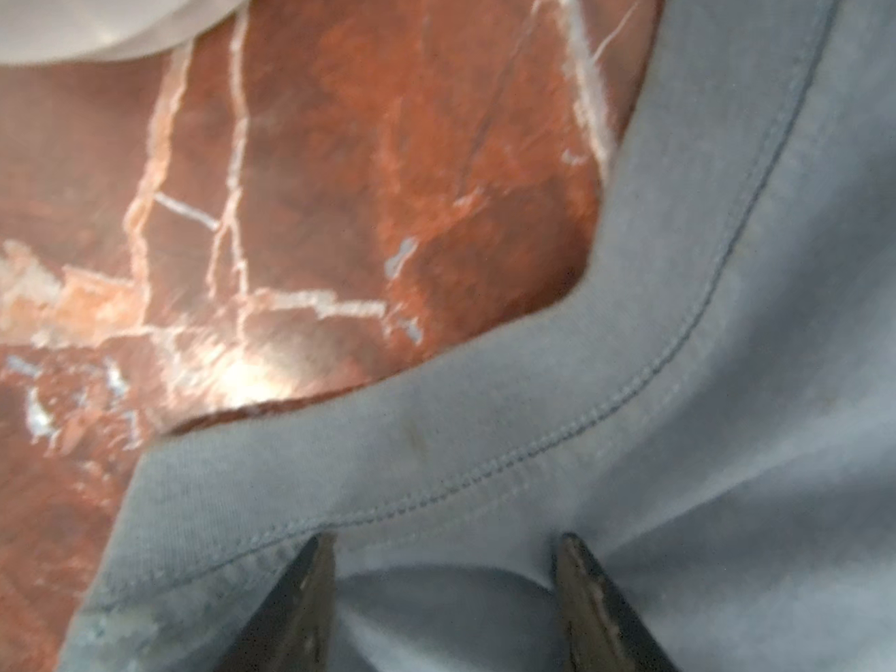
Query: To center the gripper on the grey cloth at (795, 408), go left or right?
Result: right
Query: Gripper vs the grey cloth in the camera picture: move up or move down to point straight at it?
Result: up
